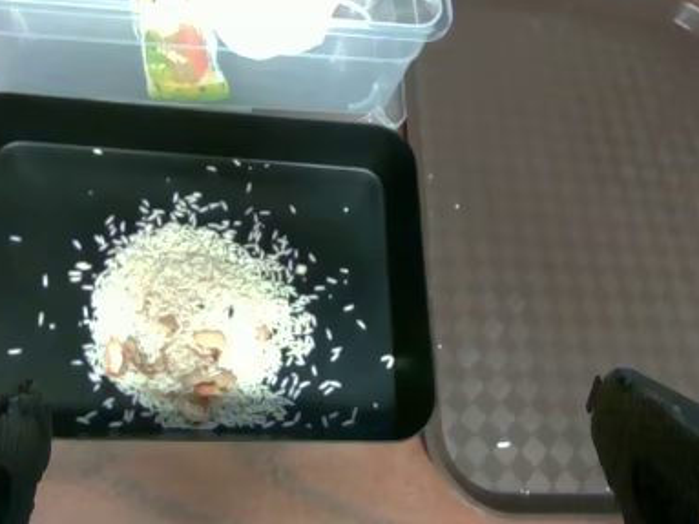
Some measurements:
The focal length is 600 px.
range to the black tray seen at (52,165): 367 millimetres
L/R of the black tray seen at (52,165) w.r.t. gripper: left
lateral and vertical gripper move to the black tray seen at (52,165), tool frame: left: 163 millimetres; down: 72 millimetres
